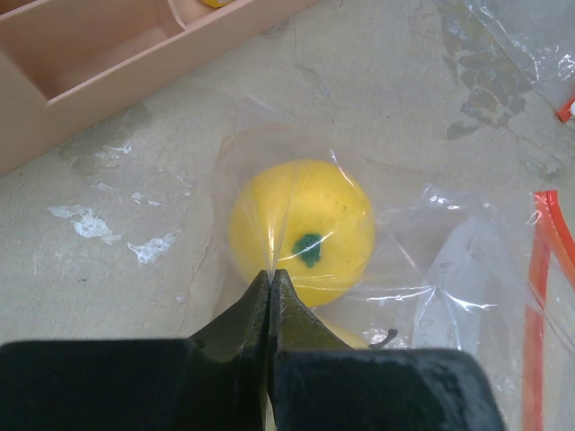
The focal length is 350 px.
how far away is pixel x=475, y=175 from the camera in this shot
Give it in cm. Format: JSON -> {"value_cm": 28.0}
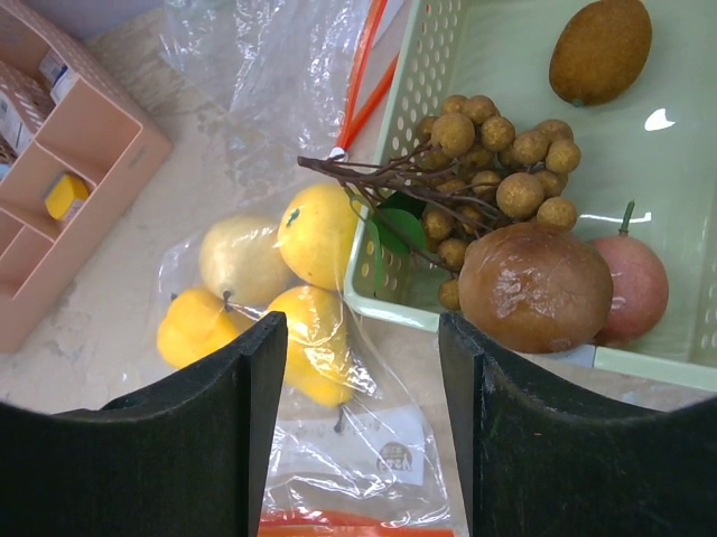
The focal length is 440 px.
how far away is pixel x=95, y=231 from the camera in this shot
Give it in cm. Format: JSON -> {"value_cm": 49.4}
